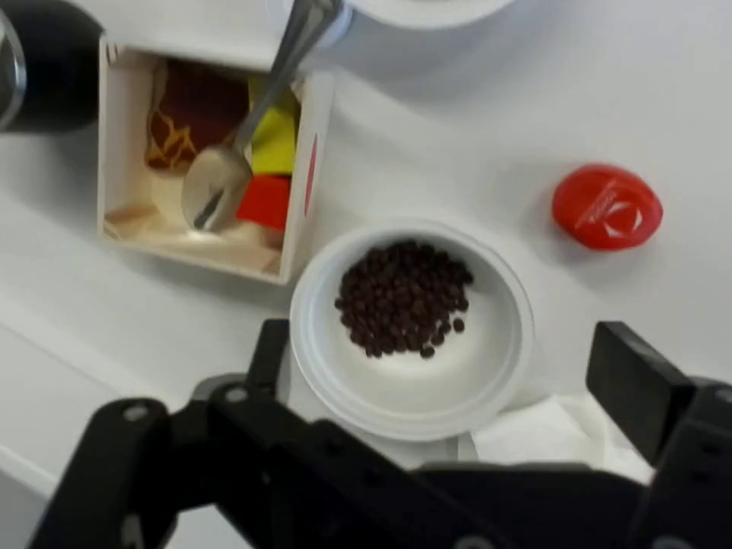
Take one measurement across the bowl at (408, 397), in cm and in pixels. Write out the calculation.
Real size ≈ 15.1 cm
Edge pixels: (400, 220), (423, 440)
Apparent size = sqrt((423 - 400)^2 + (440 - 220)^2) = 221 px
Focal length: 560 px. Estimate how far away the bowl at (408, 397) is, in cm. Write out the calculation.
Distance = focal length * real size / apparent size = 560 * 15.1 / 221 = 38.3 cm
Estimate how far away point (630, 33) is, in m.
0.33
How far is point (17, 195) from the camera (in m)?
0.46
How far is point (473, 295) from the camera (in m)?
0.39
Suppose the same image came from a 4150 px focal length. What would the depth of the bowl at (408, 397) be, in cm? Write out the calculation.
Distance = focal length * real size / apparent size = 4150 * 15.1 / 221 = 283.6 cm
